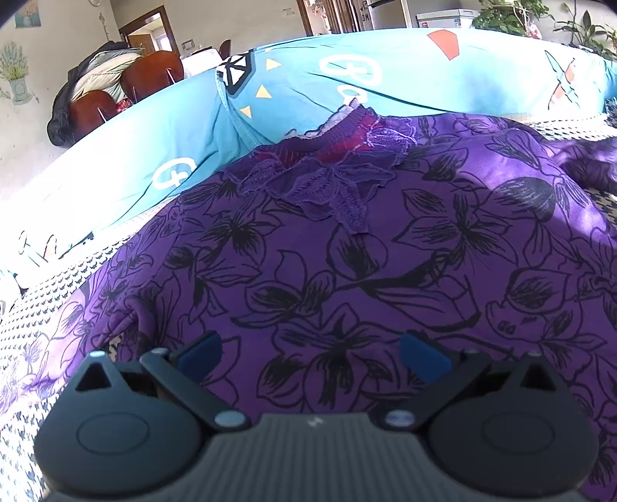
distance from camera to pixel (506, 83): 34 centimeters.
range to pixel (278, 53): 32 centimeters.
pixel (271, 109) camera range: 35 centimeters.
greater camera distance (pixel (341, 214), pixel (344, 70)): Pixel (344, 70).
estimated depth of pixel (294, 307): 20 centimeters.
